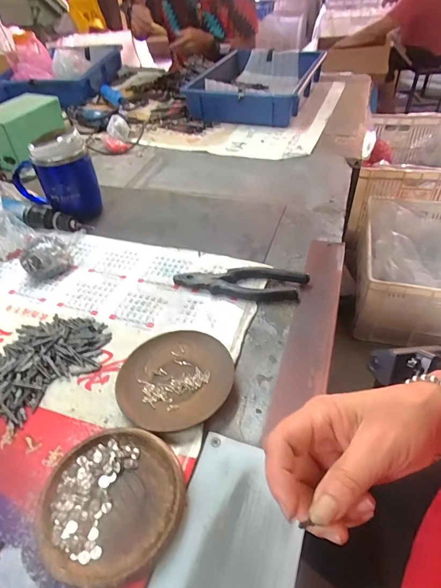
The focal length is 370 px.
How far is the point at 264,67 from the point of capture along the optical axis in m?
1.225

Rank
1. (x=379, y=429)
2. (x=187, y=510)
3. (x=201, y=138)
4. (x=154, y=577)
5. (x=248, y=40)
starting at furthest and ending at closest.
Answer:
(x=248, y=40), (x=201, y=138), (x=187, y=510), (x=154, y=577), (x=379, y=429)

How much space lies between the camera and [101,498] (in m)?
0.296

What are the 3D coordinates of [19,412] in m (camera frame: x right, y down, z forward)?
(-0.199, 0.117, 0.364)

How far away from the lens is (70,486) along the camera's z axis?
29.9 centimetres

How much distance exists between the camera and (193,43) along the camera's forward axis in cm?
138.5

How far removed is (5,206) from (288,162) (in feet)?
1.690

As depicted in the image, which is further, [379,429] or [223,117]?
[223,117]

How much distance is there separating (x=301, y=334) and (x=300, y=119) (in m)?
0.693

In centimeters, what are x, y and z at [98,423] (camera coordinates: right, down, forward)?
(-11.6, 12.4, 35.2)

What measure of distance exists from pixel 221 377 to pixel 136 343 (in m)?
0.117

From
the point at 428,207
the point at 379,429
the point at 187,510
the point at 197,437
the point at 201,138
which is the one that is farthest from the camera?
the point at 428,207

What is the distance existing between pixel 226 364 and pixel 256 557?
0.164 meters

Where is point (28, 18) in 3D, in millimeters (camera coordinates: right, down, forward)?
(-727, -1044, 1394)

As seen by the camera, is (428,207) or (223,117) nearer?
(223,117)

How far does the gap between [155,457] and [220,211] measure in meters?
0.418

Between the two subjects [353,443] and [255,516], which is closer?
[353,443]

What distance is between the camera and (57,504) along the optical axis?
289mm

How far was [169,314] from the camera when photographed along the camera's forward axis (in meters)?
0.454

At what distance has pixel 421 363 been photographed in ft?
1.004

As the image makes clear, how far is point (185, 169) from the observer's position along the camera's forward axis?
0.752m

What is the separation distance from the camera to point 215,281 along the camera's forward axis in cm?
47.2

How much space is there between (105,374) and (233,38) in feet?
4.975
